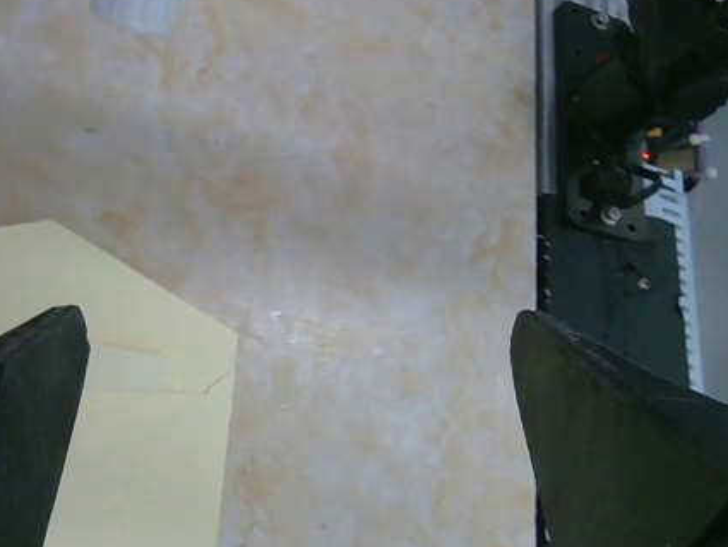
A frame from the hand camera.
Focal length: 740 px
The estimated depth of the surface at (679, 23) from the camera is 455 mm.
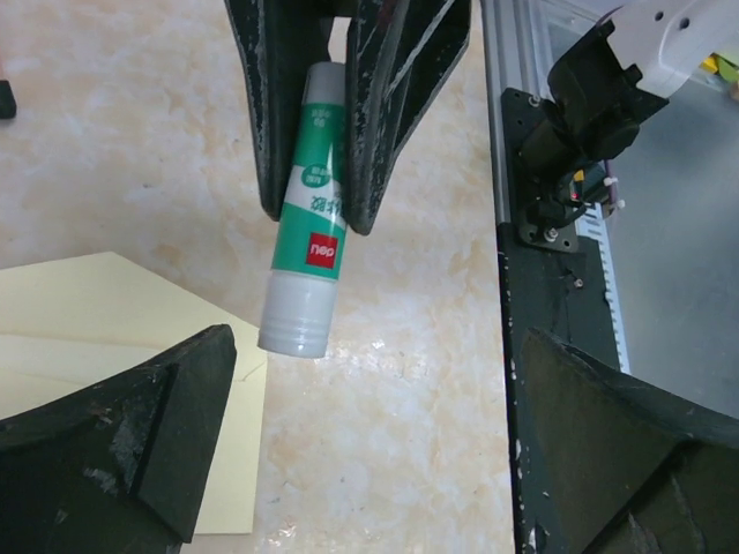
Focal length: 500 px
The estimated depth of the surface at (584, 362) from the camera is 111 mm.
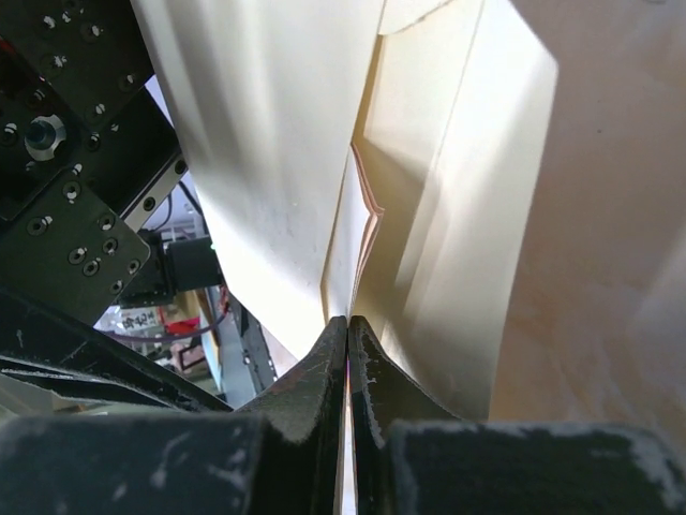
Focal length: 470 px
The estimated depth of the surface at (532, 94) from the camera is 88 mm.
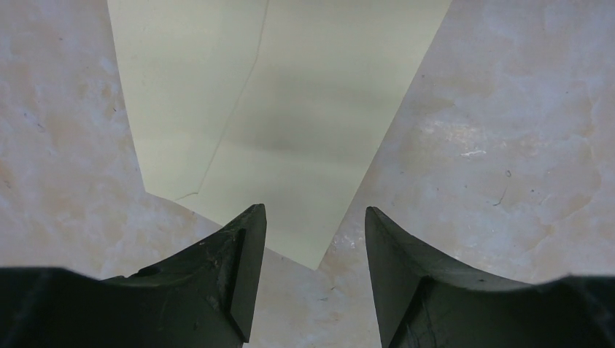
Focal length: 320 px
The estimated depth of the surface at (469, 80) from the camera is 157 mm.
